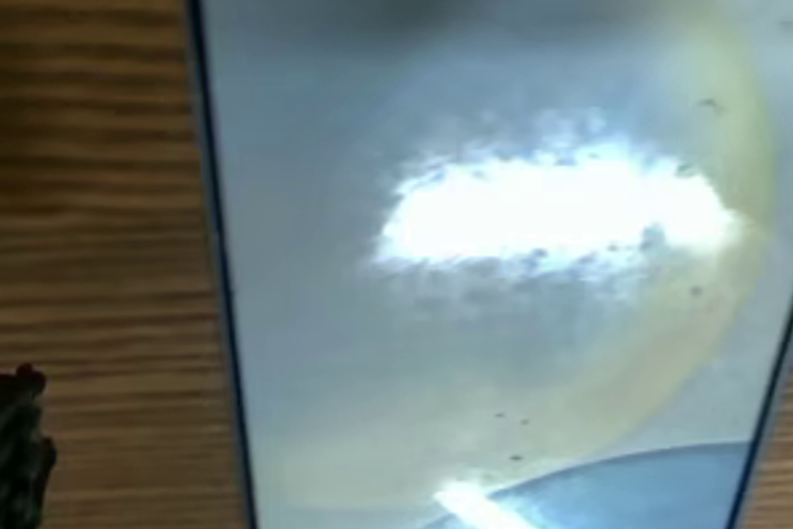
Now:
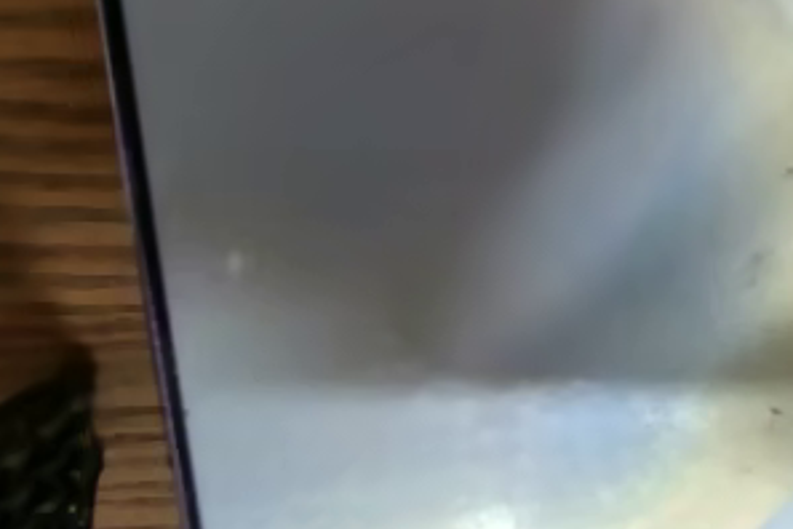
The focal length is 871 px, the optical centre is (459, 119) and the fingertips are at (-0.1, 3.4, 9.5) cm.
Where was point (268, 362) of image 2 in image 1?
[307, 250]
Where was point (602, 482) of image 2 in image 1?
[561, 348]
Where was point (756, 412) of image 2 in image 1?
[682, 292]
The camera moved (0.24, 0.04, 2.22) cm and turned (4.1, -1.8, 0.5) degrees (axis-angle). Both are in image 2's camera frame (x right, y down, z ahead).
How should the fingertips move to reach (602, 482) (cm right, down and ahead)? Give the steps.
Match in image 1: (561, 348)
Lens distortion: small
Corrected for the turn = (561, 348) rotated by (-4.1, 1.8, -0.5) degrees = (594, 416)
Shift in y = 416 - 482 = -66 px
Pixels from centre = 416 - 119 = 297 px
Depth = (focal length * move down - pixels from centre * move ahead) / shift = (871 * 0.04 - 297 * 2.22) / (-66) = (34.84 - 659.34) / (-66) = -624.5 / (-66) = 9.5 cm
Right of the camera = (x - centre x) * depth / focal length = (602 - 459) * 9.5 / 871 = 1.6 cm
Down from the camera = (y - centre y) * depth / focal length = (482 - 119) * 9.5 / 871 = 4.0 cm
From the fingertips = (right, down, depth) - fingertips = (1.6, 4.0, 9.5) - (-0.1, 3.4, 9.5) = (1.7, 0.6, 0.0) cm
Between the fingers? yes
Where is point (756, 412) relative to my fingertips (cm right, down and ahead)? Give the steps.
Match in image 1: (682, 292)
Lens distortion: small
Corrected for the turn = (682, 292) rotated by (-4.1, 1.8, -0.5) degrees = (717, 358)
Shift in y = 358 - 412 = -54 px
Pixels from centre = 358 - 119 = 239 px
Depth = (focal length * move down - pixels from centre * move ahead) / shift = (871 * 0.04 - 239 * 2.22) / (-54) = (34.84 - 530.58) / (-54) = -495.74 / (-54) = 9.2 cm
Right of the camera = (x - centre x) * depth / focal length = (756 - 459) * 9.2 / 871 = 3.1 cm
Down from the camera = (y - centre y) * depth / focal length = (412 - 119) * 9.2 / 871 = 3.1 cm
From the fingertips = (right, down, depth) - fingertips = (3.1, 3.1, 9.2) - (-0.1, 3.4, 9.5) = (3.2, -0.3, -0.3) cm
Between the fingers? maybe
